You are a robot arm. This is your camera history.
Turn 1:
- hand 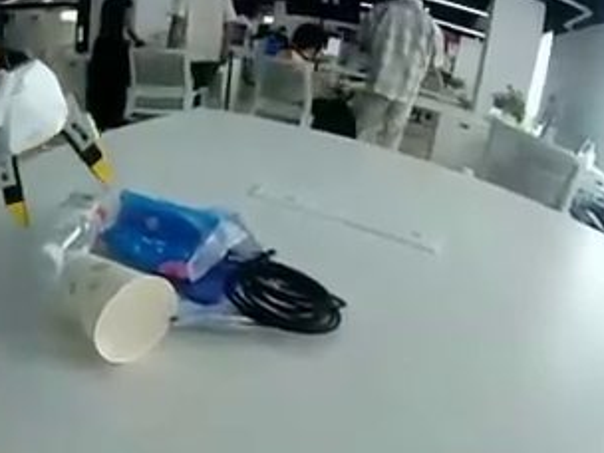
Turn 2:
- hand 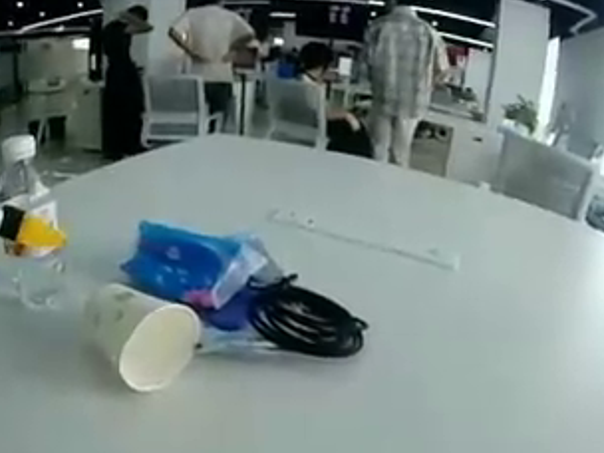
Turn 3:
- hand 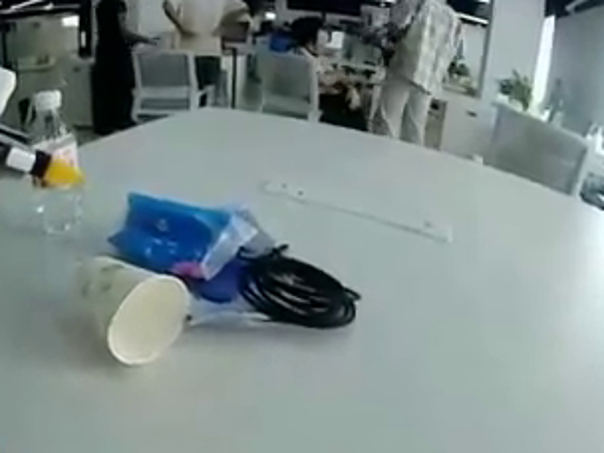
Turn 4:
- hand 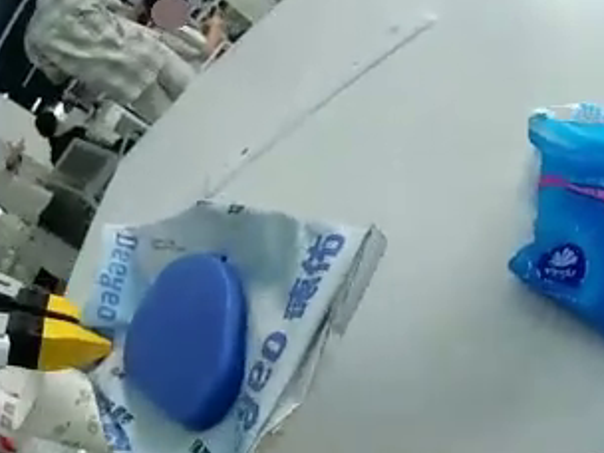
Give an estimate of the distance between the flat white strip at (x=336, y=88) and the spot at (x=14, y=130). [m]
Estimated: 5.30m.
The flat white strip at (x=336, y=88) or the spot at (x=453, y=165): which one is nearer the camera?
The spot at (x=453, y=165) is nearer the lens.
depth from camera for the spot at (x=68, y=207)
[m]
About 3.17m from the camera.
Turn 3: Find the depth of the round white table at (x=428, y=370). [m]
I'd say 0.33m.
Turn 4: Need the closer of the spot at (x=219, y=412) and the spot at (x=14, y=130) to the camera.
The spot at (x=219, y=412) is closer.
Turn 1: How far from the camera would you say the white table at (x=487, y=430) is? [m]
I'd estimate 0.29m.
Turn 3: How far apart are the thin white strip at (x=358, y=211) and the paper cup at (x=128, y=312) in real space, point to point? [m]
That's roughly 0.41m.
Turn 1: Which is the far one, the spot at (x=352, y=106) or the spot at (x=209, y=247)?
The spot at (x=352, y=106) lies farther out.
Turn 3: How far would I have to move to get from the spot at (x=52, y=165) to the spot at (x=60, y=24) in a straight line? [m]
Close to 6.01m.
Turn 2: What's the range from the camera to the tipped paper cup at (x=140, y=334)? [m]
Somewhere near 0.28m.
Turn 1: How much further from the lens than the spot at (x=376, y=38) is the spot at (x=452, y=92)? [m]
2.81m.
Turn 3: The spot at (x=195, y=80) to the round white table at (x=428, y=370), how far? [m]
Straight line: 2.88m.
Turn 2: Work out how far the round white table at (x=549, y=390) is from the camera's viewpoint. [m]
Roughly 0.35m.
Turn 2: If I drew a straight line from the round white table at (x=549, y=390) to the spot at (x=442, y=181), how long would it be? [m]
Around 0.76m.
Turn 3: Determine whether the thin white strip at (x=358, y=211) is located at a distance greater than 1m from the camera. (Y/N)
N
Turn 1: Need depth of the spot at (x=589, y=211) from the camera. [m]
Depth: 1.76m.
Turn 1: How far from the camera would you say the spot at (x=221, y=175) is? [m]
0.71m or so.
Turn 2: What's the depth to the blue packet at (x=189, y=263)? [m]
Roughly 0.42m from the viewpoint.
